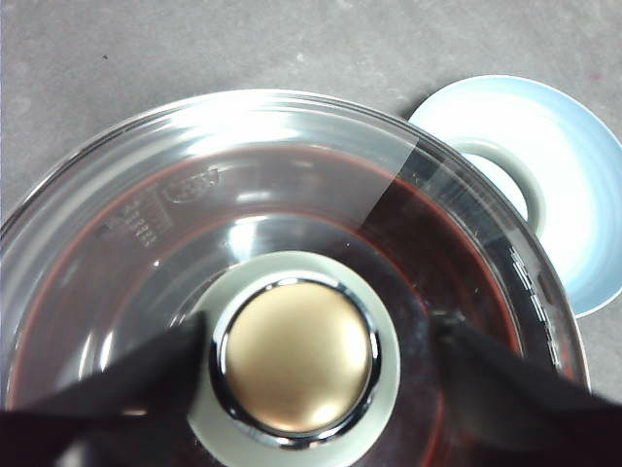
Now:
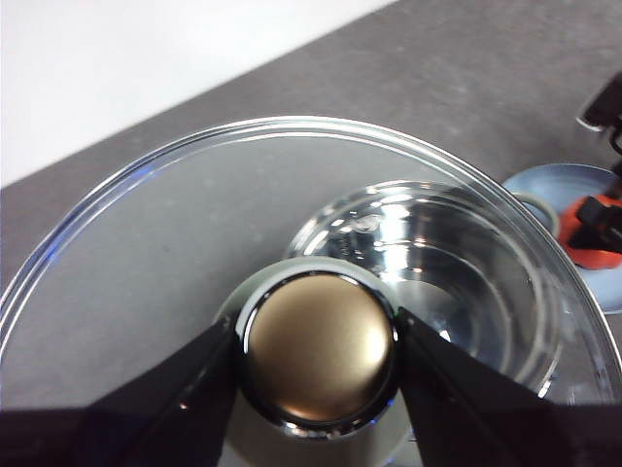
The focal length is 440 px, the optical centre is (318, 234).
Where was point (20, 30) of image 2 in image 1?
out of view
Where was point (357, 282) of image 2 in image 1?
moved
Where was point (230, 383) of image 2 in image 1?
on the gripper
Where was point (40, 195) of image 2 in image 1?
out of view
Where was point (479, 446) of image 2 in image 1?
on the gripper
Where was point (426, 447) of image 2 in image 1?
on the gripper
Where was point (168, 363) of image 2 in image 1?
on the gripper
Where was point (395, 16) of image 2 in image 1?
out of view
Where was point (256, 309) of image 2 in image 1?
moved
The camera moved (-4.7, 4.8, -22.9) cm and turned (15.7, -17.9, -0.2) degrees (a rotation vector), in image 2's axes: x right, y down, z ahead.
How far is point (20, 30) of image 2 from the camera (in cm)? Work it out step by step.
In image 1: out of view, so can't triangulate
Estimated depth ≈ 59.5 cm
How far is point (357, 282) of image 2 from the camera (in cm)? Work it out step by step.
In image 1: it moved, so can't triangulate
Estimated depth ≈ 11.4 cm
